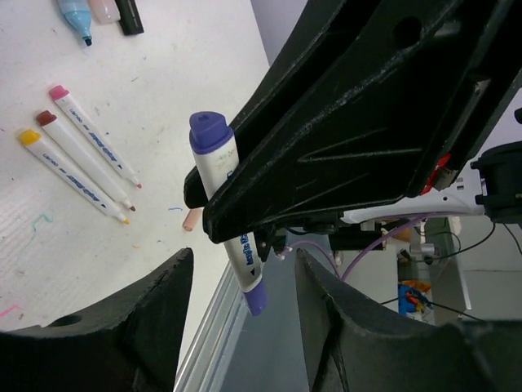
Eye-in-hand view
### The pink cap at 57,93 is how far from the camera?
24.1 cm.

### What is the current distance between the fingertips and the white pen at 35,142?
18.2 cm.

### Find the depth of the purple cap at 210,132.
8.7 cm.

